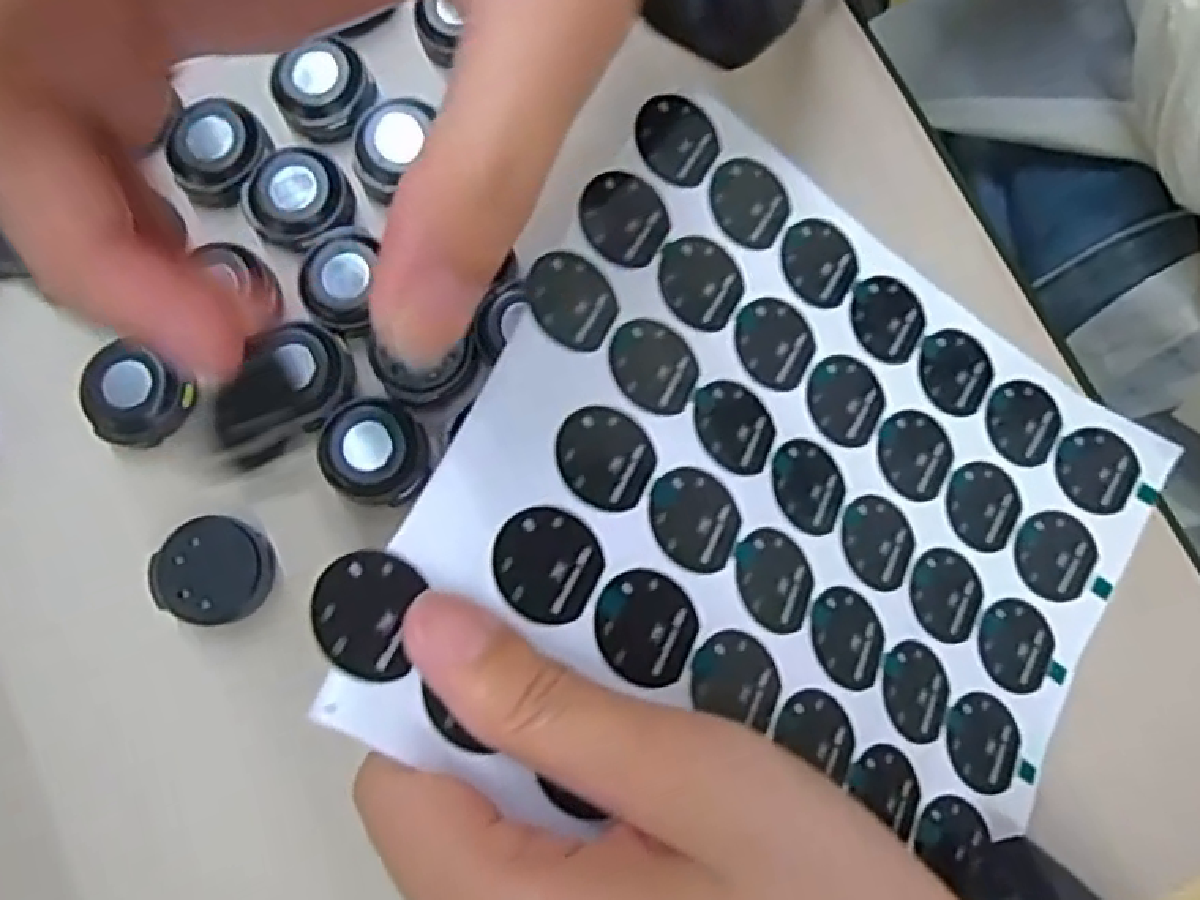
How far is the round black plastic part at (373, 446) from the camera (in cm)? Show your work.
Endpoints: (316, 452), (430, 452)
True size ≈ 3.2 cm
Size in the image = 430 - 316 = 114 px
Focal length ≈ 910 px
Depth = focal length · true size / size in the image = 910 · 3.2 / 114 = 25.5 cm
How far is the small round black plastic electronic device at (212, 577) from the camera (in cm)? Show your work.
Endpoints: (147, 570), (276, 570)
True size ≈ 3.6 cm
Size in the image = 276 - 147 = 129 px
Depth = focal length · true size / size in the image = 910 · 3.6 / 129 = 25.4 cm
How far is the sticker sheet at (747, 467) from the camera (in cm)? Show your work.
Endpoints: (787, 158), (380, 754)
True size ≈ 17.2 cm
Size in the image = √((787 - 380)² + (754 - 158)²) = 722 px
Depth = focal length · true size / size in the image = 910 · 17.2 / 722 = 21.7 cm
